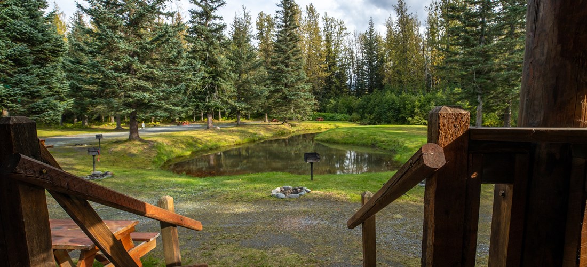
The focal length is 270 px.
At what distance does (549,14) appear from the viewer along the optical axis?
1548 millimetres

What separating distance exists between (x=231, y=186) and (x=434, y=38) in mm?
43375

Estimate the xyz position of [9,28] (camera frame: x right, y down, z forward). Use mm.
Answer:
(-12808, -4735, 12320)

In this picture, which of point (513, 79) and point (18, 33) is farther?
point (513, 79)

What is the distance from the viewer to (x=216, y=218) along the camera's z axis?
648cm

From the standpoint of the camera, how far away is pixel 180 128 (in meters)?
28.9

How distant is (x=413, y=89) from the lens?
44.8m

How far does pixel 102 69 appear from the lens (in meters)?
14.6

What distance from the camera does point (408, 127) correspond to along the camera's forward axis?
28547 millimetres

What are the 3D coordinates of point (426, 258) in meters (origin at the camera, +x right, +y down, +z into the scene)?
(0.68, 0.64, 1.40)

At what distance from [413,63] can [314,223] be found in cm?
4677

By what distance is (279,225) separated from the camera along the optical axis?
19.5 ft

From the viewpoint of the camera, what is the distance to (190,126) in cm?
3177

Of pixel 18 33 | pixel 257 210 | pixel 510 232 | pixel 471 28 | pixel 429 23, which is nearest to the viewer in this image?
pixel 510 232

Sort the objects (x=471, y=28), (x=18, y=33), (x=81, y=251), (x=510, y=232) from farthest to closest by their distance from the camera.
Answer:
1. (x=471, y=28)
2. (x=18, y=33)
3. (x=81, y=251)
4. (x=510, y=232)

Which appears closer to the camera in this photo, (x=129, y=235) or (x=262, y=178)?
(x=129, y=235)

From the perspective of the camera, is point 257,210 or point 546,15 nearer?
point 546,15

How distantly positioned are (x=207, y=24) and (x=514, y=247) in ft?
89.5

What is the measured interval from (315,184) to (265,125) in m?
22.5

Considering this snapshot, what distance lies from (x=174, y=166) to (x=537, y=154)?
15792mm

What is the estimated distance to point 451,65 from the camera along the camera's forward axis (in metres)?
19.6

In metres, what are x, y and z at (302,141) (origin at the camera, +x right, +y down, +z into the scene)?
(0.81, 0.76, 25.12)

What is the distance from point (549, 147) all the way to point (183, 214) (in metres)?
7.03
